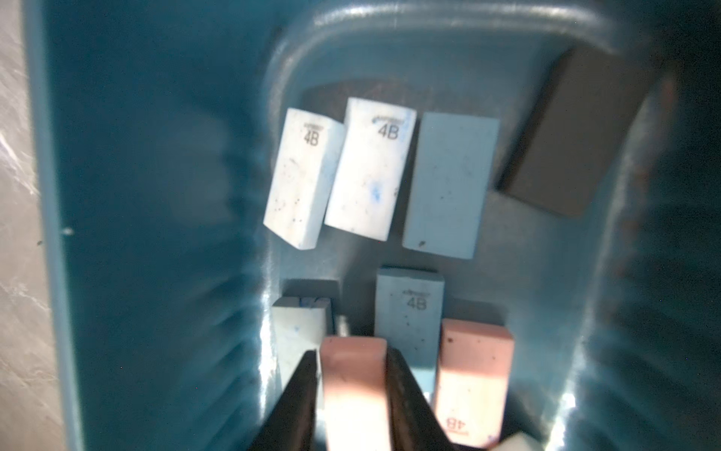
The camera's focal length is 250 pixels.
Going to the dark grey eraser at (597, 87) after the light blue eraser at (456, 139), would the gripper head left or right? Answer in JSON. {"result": "right"}
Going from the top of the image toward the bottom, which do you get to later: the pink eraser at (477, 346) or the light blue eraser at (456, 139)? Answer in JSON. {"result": "the pink eraser"}
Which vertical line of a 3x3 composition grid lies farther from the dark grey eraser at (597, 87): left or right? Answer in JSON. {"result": "left"}
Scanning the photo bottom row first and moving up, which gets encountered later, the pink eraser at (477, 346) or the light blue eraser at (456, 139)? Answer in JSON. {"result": "the light blue eraser"}
